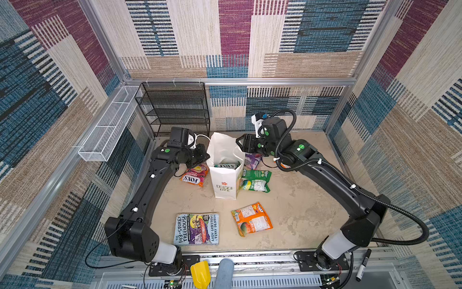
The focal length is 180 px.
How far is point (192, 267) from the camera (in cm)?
72.9
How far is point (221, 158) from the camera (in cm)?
101.9
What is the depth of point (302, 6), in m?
0.73
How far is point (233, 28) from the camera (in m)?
0.79
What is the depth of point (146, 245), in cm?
42.0
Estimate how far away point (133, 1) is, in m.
0.71
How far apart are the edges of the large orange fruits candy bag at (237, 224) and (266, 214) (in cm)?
14.6
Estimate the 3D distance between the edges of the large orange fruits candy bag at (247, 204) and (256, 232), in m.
0.13
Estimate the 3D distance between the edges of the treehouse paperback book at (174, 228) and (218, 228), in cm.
19.7
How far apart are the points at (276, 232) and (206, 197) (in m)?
0.38
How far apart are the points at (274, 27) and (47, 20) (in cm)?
80.2
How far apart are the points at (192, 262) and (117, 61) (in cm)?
96.7
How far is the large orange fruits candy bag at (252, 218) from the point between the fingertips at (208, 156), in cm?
34.8
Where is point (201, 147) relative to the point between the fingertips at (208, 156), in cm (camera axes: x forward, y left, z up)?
-10.1, 1.6, 3.8
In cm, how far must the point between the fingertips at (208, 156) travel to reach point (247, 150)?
23.8
